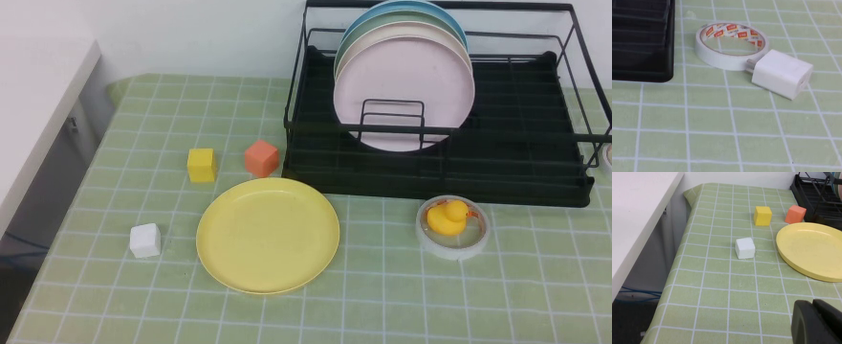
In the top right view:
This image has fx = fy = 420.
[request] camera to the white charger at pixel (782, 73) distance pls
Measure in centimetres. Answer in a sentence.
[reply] In camera coordinates, the white charger at pixel (782, 73) has a depth of 47.2 cm.
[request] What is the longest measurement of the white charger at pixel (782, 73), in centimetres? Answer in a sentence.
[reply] Lengthwise, the white charger at pixel (782, 73) comes in at around 7.4 cm.
